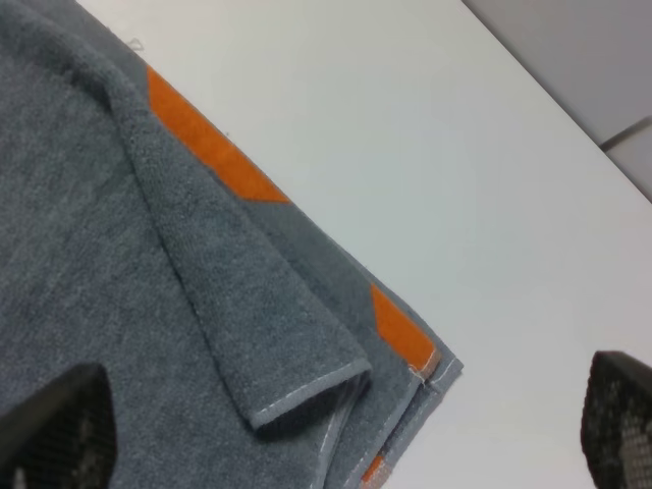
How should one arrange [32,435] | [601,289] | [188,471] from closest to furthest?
[32,435] < [188,471] < [601,289]

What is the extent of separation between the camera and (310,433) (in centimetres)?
27.8

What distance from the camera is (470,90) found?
1.217ft

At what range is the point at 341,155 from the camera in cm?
33.2

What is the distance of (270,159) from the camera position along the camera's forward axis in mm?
318

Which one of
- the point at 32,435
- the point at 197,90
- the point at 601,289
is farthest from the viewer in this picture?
the point at 601,289

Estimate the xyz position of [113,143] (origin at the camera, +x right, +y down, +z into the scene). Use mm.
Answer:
(-100, -47, 291)

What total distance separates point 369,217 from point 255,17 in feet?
0.407

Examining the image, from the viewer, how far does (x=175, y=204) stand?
0.889 feet

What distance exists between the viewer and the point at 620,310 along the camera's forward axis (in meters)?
0.366

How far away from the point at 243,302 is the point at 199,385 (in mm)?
43

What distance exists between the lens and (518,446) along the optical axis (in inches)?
12.71

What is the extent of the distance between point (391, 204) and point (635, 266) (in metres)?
0.161

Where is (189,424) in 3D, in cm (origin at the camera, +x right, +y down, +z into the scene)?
(-6.0, 7.8, 27.0)

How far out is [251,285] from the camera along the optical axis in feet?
0.882

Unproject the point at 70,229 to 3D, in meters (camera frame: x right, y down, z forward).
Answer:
(-0.113, -0.007, 0.275)

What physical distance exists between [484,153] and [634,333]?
137 mm

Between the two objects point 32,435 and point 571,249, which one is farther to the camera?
point 571,249

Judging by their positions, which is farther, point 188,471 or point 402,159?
point 402,159

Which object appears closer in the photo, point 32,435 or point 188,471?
point 32,435

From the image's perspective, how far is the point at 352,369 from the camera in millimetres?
271

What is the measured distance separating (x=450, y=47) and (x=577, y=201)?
12.0 cm

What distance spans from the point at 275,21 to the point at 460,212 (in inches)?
5.74
